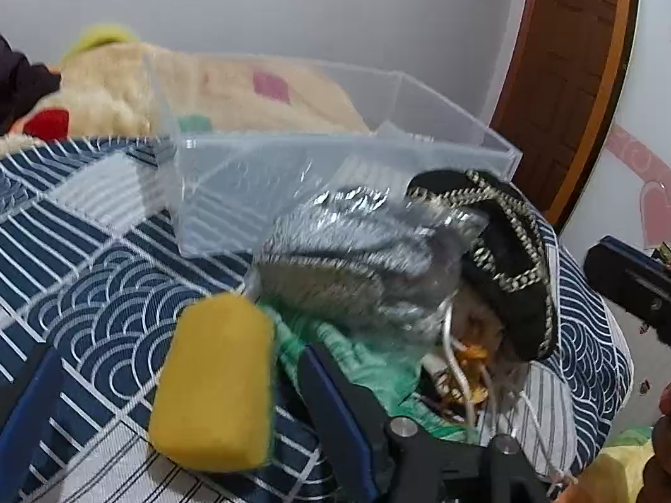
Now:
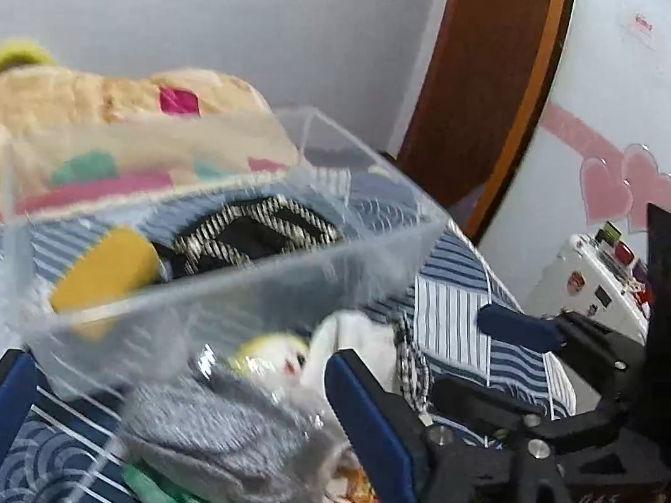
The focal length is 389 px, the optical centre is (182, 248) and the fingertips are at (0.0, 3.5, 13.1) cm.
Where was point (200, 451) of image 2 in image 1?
[343, 252]
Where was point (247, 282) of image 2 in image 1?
[359, 148]
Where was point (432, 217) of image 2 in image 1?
[512, 150]
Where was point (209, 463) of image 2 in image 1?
[353, 263]
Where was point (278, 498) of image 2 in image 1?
[410, 311]
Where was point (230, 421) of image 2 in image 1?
[367, 230]
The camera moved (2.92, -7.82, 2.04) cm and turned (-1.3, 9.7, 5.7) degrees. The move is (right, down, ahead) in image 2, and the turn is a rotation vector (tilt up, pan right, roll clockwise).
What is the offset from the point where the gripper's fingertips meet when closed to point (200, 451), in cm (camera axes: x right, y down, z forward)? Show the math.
Match in image 1: (343, 252)
Lens distortion: too large to triangulate
Estimated depth ≈ 12.4 cm
Right of the camera ≈ 0.6 cm
Down from the camera ≈ 7.2 cm
From the fingertips = (right, down, depth) − fingertips = (0.6, 7.2, 12.4) − (0.0, 3.5, 13.1) = (0.6, 3.7, -0.7) cm
Between the fingers? no
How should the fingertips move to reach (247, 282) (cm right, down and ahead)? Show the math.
Match in image 1: (359, 148)
Lens distortion: too large to triangulate
Estimated depth ≈ 16.3 cm
Right of the camera = (x − centre x) × depth / focal length = (247 − 182) × 16.3 / 389 = 2.7 cm
Down from the camera = (y − centre y) × depth / focal length = (282 − 248) × 16.3 / 389 = 1.4 cm
From the fingertips = (right, down, depth) − fingertips = (2.7, 1.4, 16.3) − (0.0, 3.5, 13.1) = (2.7, -2.1, 3.2) cm
Between the fingers? no
